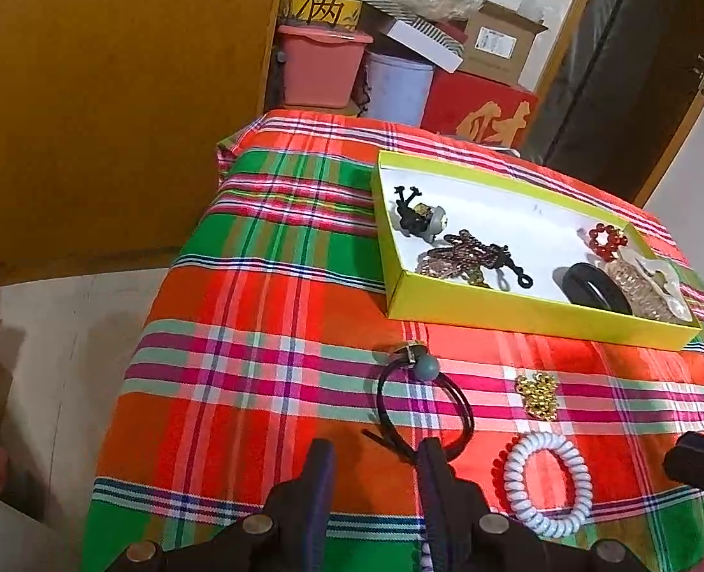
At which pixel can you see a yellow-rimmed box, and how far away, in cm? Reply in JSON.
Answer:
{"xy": [537, 306], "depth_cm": 20.5}

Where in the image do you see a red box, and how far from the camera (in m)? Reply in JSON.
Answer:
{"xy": [480, 109], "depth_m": 1.106}

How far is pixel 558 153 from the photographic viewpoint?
1748 millimetres

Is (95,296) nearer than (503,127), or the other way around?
(95,296)

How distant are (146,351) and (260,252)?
0.298 feet

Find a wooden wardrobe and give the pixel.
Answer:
[97,61]

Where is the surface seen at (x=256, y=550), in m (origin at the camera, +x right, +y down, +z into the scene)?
(-0.020, 0.052, 0.064)

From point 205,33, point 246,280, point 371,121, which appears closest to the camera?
point 246,280

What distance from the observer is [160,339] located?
17.6cm

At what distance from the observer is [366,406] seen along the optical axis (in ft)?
0.561

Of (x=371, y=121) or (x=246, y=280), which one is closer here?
(x=246, y=280)

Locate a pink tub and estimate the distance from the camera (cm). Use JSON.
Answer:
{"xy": [320, 71], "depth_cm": 83.2}

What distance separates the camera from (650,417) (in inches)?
7.64

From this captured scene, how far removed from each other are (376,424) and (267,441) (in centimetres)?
4.9

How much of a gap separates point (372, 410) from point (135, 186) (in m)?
0.750

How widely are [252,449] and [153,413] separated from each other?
4.8 cm

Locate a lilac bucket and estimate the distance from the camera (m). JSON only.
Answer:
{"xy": [400, 86], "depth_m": 0.939}

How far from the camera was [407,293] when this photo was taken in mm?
198

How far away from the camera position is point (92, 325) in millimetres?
734

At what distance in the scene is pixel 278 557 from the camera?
65 mm

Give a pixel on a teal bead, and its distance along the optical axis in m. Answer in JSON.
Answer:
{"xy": [426, 367], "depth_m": 0.181}

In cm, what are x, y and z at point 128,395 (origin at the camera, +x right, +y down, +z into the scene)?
(-10.3, 4.5, 15.3)

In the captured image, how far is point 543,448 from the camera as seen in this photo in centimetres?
16.6
